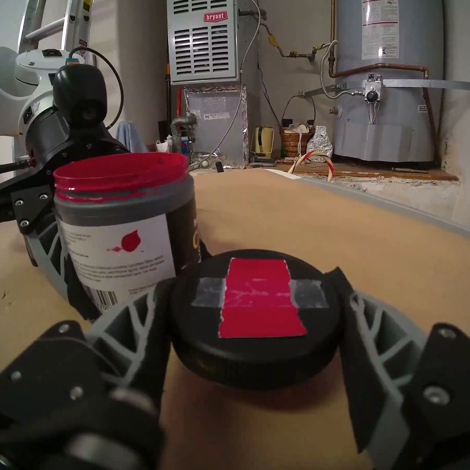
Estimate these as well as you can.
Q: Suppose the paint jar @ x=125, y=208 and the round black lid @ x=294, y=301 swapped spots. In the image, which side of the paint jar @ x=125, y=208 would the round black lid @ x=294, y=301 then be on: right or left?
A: left
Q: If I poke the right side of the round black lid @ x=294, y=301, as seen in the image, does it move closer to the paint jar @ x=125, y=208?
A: yes
